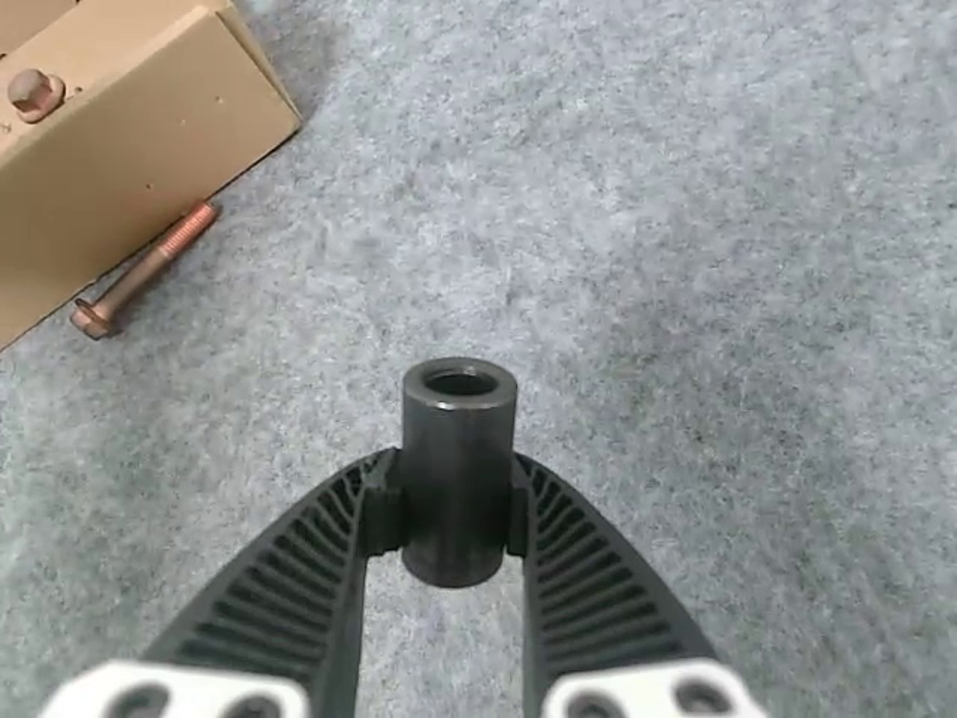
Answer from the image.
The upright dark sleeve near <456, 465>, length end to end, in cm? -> It's 4.3 cm long.
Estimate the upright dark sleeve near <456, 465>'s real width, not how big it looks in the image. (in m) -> I'd estimate 0.020 m.
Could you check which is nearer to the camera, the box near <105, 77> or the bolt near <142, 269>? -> Closer: the box
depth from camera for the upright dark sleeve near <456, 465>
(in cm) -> Around 11.5 cm.
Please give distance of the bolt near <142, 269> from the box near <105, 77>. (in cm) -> I get 7.8 cm.
